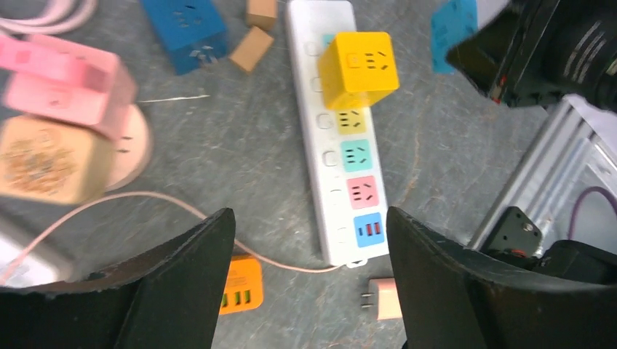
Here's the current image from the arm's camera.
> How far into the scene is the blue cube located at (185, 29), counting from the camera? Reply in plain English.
The blue cube located at (185, 29) lies at roughly 11.3 in from the camera.
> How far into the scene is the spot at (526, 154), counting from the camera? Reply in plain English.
The spot at (526, 154) lies at roughly 18.4 in from the camera.
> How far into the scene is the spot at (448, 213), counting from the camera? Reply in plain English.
The spot at (448, 213) lies at roughly 16.4 in from the camera.
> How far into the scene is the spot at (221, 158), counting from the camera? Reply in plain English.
The spot at (221, 158) lies at roughly 13.5 in from the camera.
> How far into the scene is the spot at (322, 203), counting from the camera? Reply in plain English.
The spot at (322, 203) lies at roughly 13.3 in from the camera.
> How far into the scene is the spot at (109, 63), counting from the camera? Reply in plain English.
The spot at (109, 63) lies at roughly 9.4 in from the camera.
